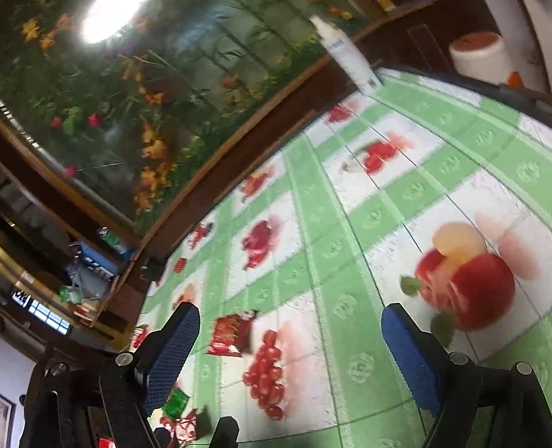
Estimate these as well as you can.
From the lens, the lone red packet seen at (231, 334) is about 0.25m away.
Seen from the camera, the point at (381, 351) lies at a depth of 0.16m.
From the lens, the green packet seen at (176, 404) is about 0.27m away.
